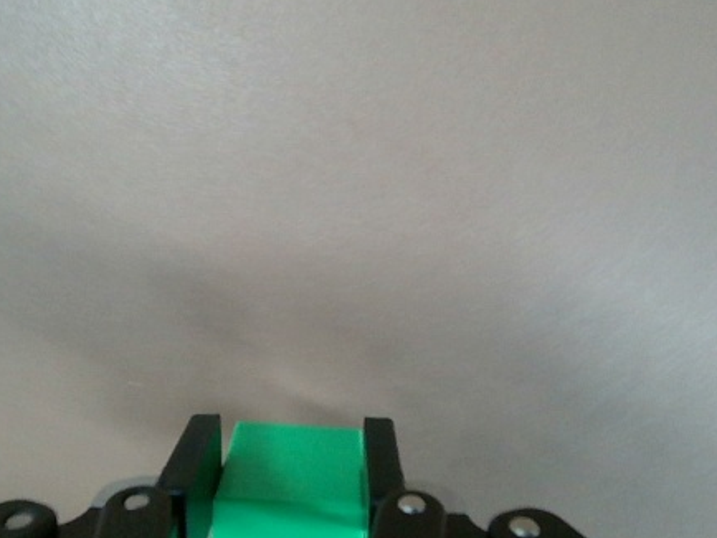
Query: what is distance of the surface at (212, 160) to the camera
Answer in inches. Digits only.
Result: 8.3
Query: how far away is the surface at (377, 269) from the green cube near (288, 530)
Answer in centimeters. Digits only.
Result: 9.8
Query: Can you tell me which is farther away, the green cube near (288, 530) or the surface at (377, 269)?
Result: surface at (377, 269)
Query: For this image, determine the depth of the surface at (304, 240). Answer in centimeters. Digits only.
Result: 21.8
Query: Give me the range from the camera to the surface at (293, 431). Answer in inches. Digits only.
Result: 7.0
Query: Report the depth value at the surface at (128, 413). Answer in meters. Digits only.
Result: 0.222
